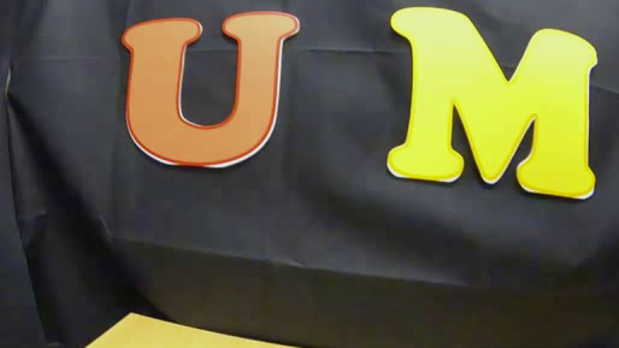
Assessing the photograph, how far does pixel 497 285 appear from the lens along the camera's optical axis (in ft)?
1.76

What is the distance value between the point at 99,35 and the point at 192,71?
0.769 feet

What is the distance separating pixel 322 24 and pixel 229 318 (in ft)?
1.86

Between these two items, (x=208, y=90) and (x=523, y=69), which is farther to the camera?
(x=208, y=90)

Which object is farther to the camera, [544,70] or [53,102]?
[53,102]

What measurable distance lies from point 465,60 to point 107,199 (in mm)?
643

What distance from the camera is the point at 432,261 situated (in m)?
0.55

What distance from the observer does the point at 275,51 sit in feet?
1.87

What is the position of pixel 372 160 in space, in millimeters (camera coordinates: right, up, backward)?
(91, 23, -552)

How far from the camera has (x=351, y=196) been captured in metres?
0.56

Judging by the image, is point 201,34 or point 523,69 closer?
point 523,69

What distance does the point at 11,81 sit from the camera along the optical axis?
58.9cm

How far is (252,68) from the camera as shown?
1.884 feet

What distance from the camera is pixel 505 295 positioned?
21.20 inches

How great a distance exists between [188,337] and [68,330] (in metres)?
0.35

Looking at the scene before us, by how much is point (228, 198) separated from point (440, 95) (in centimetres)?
36.3

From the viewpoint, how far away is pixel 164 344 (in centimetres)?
54.1

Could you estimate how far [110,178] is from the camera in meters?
0.62

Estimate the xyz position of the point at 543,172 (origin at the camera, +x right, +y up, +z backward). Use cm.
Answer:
(35.9, 1.6, -51.2)

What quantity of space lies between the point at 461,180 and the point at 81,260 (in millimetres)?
714

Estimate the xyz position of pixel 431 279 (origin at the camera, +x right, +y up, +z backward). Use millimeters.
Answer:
(191, -175, -547)
